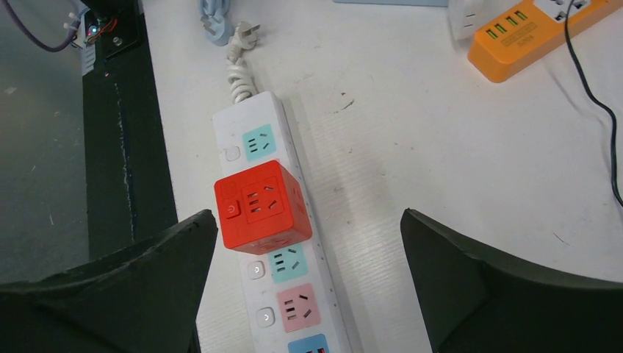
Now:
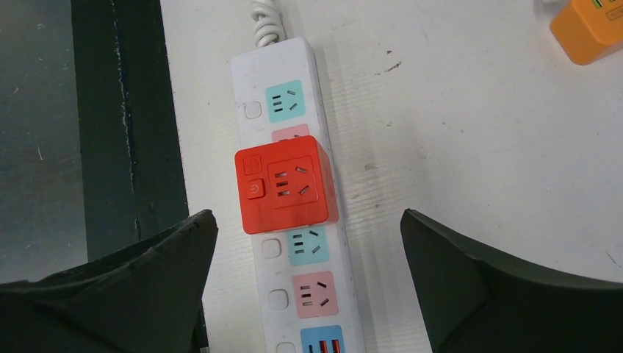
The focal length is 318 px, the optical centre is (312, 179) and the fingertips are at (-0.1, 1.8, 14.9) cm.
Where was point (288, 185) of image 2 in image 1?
[258, 202]
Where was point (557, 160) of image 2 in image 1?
[496, 160]
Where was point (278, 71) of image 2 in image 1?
[251, 119]
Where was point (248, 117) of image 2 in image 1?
[229, 160]
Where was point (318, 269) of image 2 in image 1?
[299, 283]
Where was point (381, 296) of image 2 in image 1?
[362, 305]
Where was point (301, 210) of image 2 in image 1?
[271, 221]
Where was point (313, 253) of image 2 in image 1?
[293, 269]
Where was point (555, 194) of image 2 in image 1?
[499, 189]
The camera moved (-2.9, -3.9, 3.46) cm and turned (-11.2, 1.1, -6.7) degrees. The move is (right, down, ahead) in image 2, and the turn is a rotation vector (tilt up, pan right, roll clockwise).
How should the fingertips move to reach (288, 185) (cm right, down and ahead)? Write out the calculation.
Same point in image 1: (258, 202)
Lens distortion: small
Corrected for the turn = (258, 202) rotated by (11.2, -1.1, 6.7) degrees = (253, 133)
Parallax in y = 133 - 185 = -52 px
Pixels from centre = 133 - 179 = -46 px
Depth = (focal length * move down - pixels from centre * move ahead) / parallax = (318 * (-3.9) - (-46) * 3.46) / (-52) = (-1240.2 - (-159.16)) / (-52) = -1081.04 / (-52) = 20.8 cm
Right of the camera = (x - centre x) * depth / focal length = (288 - 312) * 20.8 / 318 = -1.6 cm
Down from the camera = (y - centre y) * depth / focal length = (185 - 179) * 20.8 / 318 = 0.4 cm
Offset = (right, down, depth) - fingertips = (-1.6, 0.4, 20.8) - (-0.1, 1.8, 14.9) = (-1.5, -1.4, 5.9) cm
Between the fingers? no
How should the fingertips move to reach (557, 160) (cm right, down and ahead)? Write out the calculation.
Same point in image 1: (496, 160)
Lens distortion: small
Corrected for the turn = (496, 160) rotated by (11.2, -1.1, 6.7) degrees = (497, 119)
Parallax in x = 497 - 557 = -60 px
Pixels from centre = 497 - 312 = 185 px
Depth = (focal length * move right - pixels from centre * move ahead) / parallax = (318 * (-2.9) - 185 * 3.46) / (-60) = (-922.2 - 640.1) / (-60) = -1562.3 / (-60) = 26.0 cm
Right of the camera ≈ 20.3 cm
Down from the camera ≈ -1.5 cm
Offset = (right, down, depth) - fingertips = (20.3, -1.5, 26.0) - (-0.1, 1.8, 14.9) = (20.4, -3.3, 11.1) cm
Between the fingers? no
